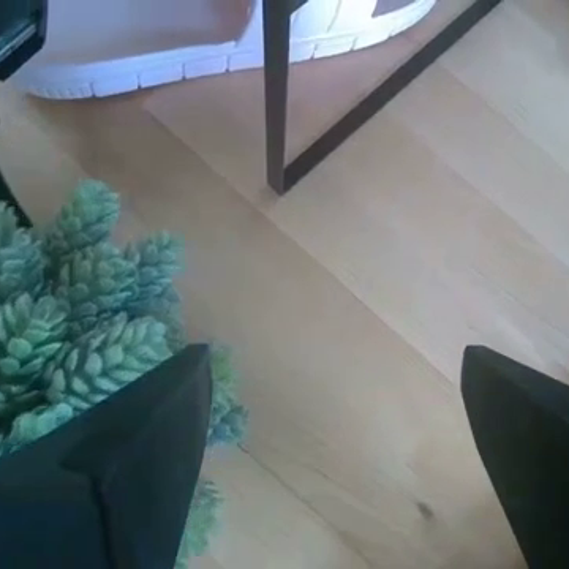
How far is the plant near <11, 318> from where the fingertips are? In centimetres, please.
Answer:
10.2 cm
